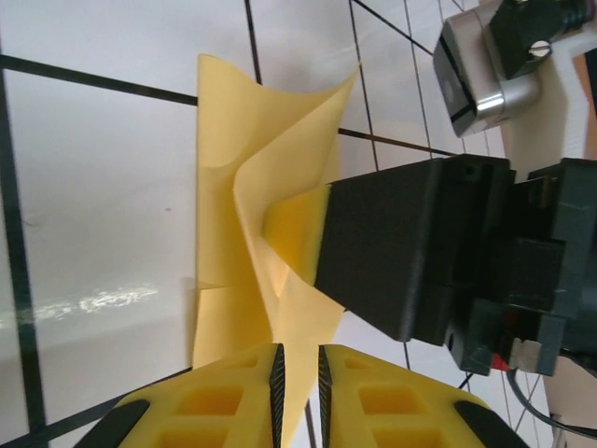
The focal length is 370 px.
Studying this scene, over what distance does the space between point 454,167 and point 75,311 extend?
0.12m

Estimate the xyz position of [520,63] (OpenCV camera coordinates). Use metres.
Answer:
(0.076, -0.056, 0.125)

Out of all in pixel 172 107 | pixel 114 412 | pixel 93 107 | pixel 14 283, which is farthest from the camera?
pixel 172 107

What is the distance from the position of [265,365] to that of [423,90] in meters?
0.32

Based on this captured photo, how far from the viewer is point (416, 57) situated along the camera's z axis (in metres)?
0.33

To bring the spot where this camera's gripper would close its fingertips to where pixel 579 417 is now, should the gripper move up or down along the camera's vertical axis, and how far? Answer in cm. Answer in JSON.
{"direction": "down", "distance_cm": 26.1}

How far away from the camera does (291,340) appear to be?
0.542 feet

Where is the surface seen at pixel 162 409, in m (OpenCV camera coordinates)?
(-0.022, 0.031, 0.061)

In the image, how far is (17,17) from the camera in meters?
0.10

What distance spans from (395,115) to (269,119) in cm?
14.1

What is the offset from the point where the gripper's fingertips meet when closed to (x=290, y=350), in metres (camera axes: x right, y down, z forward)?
(-0.004, 0.021, 0.070)

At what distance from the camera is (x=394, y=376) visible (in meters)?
0.07

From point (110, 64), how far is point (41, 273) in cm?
7.0

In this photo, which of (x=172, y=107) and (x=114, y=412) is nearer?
(x=114, y=412)

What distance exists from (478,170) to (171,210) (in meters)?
0.10

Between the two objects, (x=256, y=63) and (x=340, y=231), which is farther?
(x=256, y=63)

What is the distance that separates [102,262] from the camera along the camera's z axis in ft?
0.36

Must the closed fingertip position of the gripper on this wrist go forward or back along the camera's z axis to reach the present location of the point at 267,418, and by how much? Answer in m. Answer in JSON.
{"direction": "back", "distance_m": 0.032}

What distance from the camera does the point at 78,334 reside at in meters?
0.10

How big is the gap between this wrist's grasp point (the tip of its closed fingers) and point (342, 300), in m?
0.03

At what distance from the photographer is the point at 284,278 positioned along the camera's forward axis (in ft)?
0.55

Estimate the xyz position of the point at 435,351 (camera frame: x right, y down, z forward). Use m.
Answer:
(0.103, 0.093, 0.273)

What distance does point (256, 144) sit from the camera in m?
0.17

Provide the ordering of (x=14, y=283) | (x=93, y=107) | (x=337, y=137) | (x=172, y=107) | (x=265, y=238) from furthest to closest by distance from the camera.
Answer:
(x=337, y=137) > (x=265, y=238) > (x=172, y=107) > (x=93, y=107) > (x=14, y=283)

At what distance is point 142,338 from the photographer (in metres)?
0.12

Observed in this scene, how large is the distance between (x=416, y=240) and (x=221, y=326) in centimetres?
7.8

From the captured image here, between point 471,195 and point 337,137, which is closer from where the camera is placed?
point 471,195
